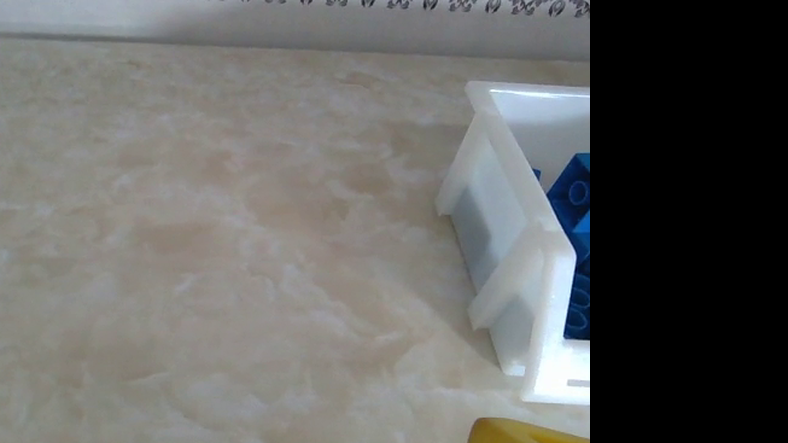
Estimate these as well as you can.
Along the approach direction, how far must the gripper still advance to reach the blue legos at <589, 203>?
Approximately 17.8 cm.
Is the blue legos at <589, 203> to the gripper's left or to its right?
From what I can see, right.
